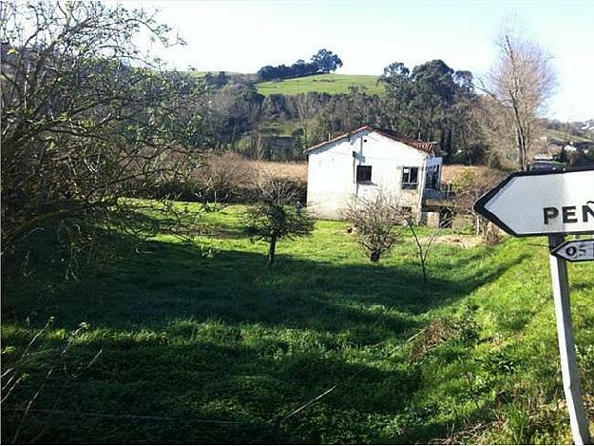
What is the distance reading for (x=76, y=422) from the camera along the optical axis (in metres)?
5.77

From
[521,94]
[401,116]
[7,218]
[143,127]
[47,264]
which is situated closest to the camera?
[7,218]

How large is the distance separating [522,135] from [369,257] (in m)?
19.2

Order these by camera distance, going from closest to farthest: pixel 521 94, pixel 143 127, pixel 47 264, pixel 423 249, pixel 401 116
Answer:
pixel 143 127, pixel 47 264, pixel 423 249, pixel 521 94, pixel 401 116

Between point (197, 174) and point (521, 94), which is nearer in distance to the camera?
point (197, 174)

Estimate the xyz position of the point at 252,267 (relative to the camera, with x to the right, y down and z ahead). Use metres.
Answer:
(-1.42, 1.42, 17.42)

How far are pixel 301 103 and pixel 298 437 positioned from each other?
57945mm

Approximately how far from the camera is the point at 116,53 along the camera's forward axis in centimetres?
730

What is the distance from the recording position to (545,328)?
7.27 m

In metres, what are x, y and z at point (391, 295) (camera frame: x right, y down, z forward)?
(2.30, 1.77, 13.38)

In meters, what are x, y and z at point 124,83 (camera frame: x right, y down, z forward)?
(-2.34, -1.90, 7.43)

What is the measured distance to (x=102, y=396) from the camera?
21.5ft

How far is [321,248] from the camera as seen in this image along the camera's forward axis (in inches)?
903

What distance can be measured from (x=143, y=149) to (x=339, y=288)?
25.4 feet

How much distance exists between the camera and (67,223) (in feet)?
23.5

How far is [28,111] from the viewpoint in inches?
246

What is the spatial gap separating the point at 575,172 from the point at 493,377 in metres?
3.36

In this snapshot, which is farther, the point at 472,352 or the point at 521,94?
the point at 521,94

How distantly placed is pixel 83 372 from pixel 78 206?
2280 mm

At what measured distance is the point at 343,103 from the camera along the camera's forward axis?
58188mm

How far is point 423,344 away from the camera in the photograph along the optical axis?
856cm

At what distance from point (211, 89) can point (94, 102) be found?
10.9ft

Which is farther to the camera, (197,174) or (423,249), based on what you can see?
(423,249)
